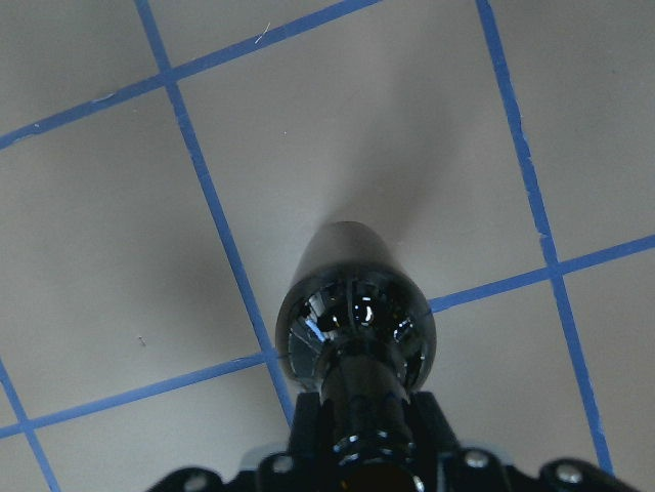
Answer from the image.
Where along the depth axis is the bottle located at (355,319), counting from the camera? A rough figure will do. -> Around 20 cm
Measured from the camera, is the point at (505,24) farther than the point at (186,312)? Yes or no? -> No
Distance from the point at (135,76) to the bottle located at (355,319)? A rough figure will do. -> Around 29 cm
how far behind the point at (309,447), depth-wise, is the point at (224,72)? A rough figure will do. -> Around 24 cm
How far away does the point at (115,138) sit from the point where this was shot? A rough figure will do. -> Around 38 cm
